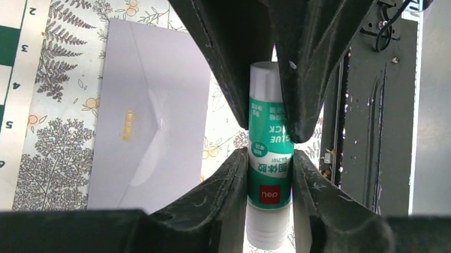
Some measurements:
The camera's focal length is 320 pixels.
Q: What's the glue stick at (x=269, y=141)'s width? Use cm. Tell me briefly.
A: 1.7cm, roughly.
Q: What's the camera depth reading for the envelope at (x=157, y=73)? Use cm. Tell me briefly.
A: Depth: 35.0cm.
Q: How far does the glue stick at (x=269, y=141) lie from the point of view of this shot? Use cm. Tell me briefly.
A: It's 12.6cm away.
